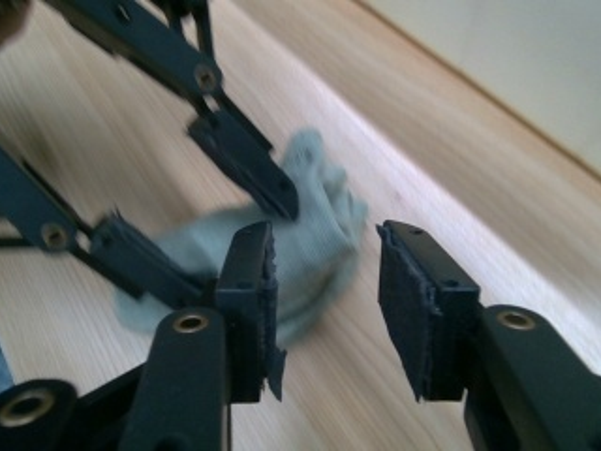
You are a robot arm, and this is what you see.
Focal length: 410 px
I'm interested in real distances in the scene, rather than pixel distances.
Question: How far are the spot at pixel (62, 121) and the spot at pixel (34, 207) from each other? Round it.
Answer: Roughly 5 inches.

Question: distance camera the cloth at (320, 213)
Round it.
Answer: Roughly 4 inches.

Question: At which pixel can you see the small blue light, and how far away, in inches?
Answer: Not in view.

